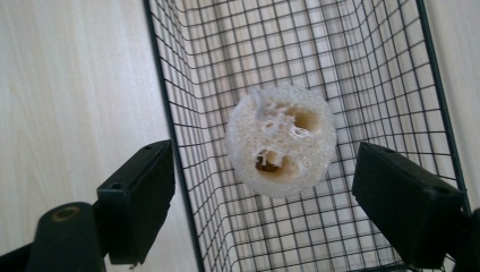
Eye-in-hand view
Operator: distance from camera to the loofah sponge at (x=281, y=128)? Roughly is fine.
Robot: Depth: 13 centimeters.
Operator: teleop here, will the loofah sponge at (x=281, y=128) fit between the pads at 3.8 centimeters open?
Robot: No
